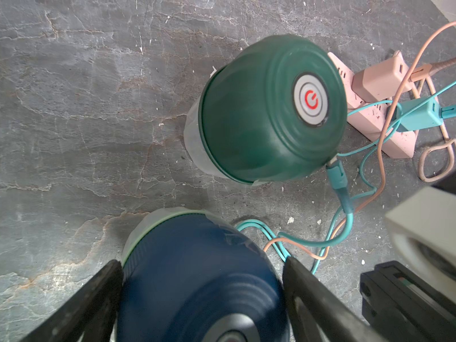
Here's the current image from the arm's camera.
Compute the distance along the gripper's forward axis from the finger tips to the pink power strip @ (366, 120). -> That'd be 20.6 centimeters.
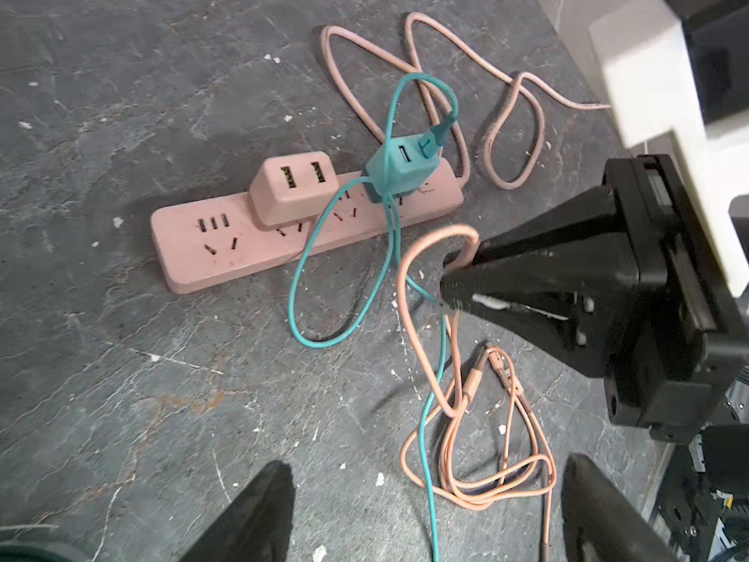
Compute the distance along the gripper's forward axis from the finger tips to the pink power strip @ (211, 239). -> That'd be 15.7 centimeters.
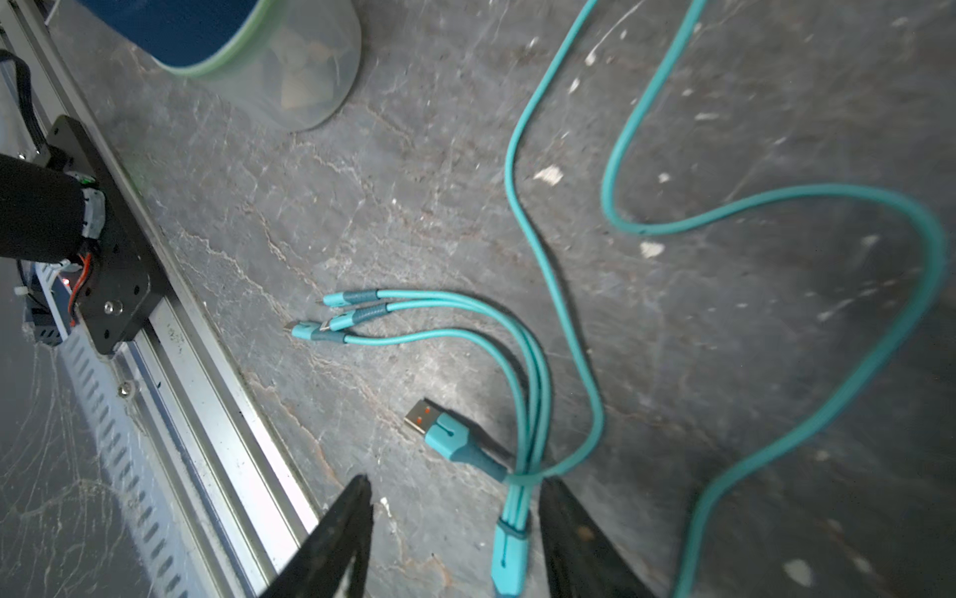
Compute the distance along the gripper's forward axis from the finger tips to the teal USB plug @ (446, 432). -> That'd be 4.5 centimeters.
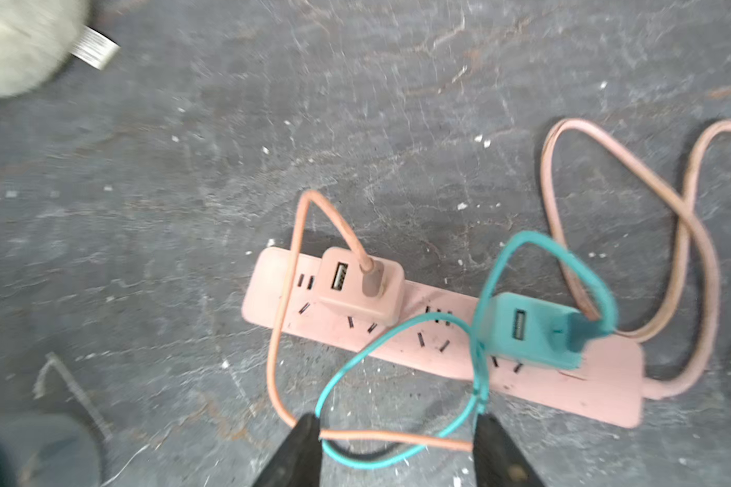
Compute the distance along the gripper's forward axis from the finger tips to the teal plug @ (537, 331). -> That'd be 5.9 centimeters.
